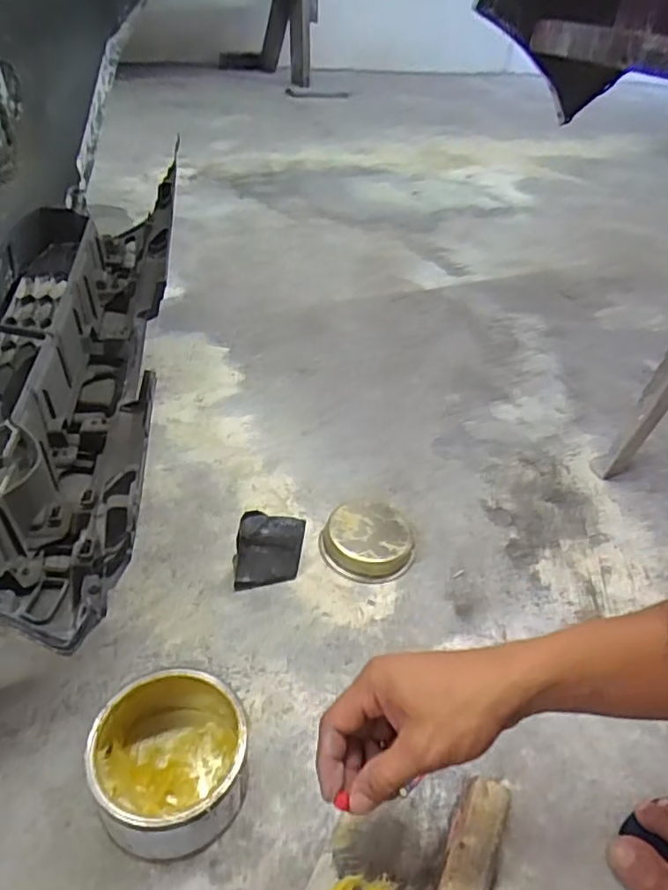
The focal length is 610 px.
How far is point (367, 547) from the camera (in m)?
0.665
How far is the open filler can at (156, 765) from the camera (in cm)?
46.1
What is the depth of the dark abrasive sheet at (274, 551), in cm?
62.9
